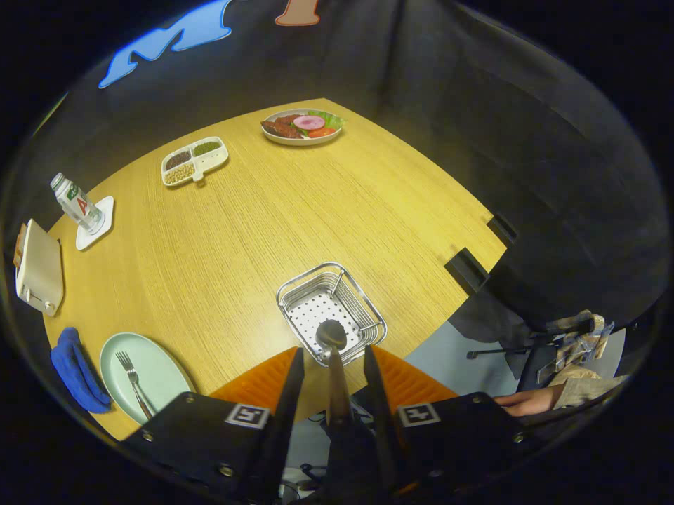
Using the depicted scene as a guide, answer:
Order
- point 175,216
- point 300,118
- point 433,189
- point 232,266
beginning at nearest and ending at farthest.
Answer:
point 232,266 → point 175,216 → point 433,189 → point 300,118

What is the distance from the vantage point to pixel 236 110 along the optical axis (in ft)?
1.70

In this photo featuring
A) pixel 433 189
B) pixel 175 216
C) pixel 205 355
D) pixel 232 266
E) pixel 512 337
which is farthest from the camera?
pixel 512 337

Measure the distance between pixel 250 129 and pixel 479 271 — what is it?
659mm

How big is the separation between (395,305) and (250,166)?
0.41 meters

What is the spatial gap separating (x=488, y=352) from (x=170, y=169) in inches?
65.61

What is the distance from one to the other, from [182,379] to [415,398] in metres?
0.28

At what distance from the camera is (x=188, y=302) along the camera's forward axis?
261 millimetres

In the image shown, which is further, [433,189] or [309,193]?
[433,189]

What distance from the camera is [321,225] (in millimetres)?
348

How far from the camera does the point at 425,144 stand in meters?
0.58

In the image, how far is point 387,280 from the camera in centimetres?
30.7

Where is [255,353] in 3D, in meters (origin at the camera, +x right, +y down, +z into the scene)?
(-0.100, 0.141, 0.238)

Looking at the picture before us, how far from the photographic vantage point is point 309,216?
0.36 metres

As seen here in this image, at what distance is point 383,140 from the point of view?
0.52m

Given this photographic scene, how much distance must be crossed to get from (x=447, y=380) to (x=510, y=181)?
1156mm

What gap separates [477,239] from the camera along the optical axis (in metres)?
0.37

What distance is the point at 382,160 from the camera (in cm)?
45.9

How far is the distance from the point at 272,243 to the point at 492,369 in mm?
1482

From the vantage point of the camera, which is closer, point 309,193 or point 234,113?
point 309,193

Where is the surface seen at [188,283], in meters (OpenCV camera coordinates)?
(-0.217, 0.051, 0.275)

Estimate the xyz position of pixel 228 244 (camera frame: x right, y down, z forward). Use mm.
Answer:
(-165, -15, 318)

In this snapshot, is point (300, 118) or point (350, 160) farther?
point (300, 118)
